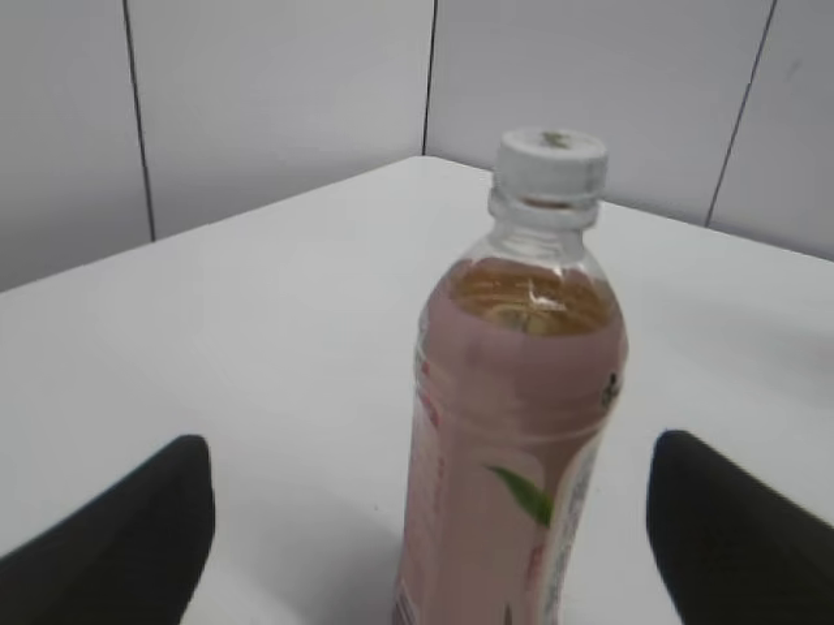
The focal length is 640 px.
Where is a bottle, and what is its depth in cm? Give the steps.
Pixel: (515, 431)
Endpoints: (414, 372), (621, 389)
Apparent size = √((621 - 414)² + (389 - 372)²) = 208 px
True size ≈ 6.2 cm
Distance from the camera = focal length × true size / apparent size = 640 × 6.2 / 208 = 19.1 cm
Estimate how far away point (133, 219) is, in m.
0.641
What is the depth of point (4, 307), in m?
0.471
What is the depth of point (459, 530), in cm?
20.7
